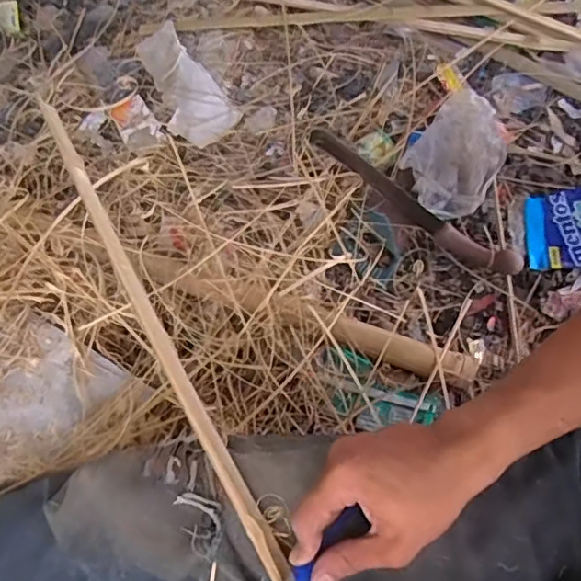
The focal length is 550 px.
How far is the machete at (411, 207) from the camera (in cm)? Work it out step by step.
Opposite edges: (311, 139), (517, 273)
Physical span ≈ 38.5 cm
Apparent span = √((517 − 311)² + (273 − 139)²) = 246 px
Distance = focal length × physical span ÷ apparent span = 550 × 38.5 ÷ 246 = 86.1 cm
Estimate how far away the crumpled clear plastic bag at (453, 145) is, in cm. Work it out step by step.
Opposite edges: (495, 108), (419, 204)
Physical span ≈ 19.6 cm
Apparent span = √((495 − 419)² + (204 − 108)²) = 122 px
Distance = focal length × physical span ÷ apparent span = 550 × 19.6 ÷ 122 = 88.4 cm
